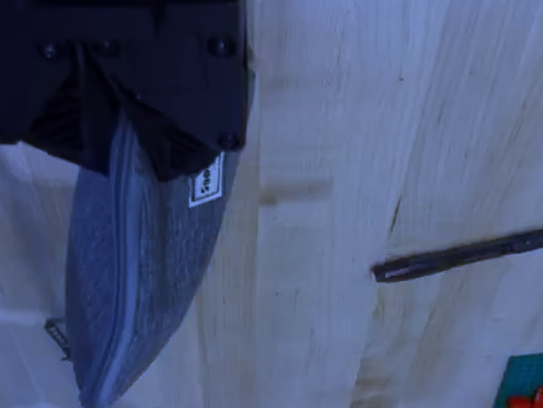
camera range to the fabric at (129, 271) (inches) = 6
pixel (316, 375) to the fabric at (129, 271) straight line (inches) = 11
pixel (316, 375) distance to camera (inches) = 16
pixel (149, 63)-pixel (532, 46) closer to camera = pixel (149, 63)
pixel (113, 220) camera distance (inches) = 6
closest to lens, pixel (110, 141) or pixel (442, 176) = pixel (110, 141)
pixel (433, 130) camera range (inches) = 11
